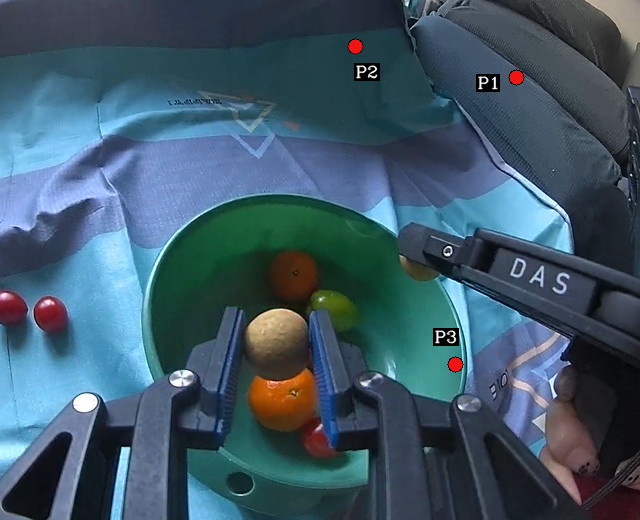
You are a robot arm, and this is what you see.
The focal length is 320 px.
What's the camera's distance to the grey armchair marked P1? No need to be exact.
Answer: 59 cm
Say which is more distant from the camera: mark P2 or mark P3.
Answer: mark P2
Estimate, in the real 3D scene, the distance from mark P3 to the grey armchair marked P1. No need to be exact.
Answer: 75 cm
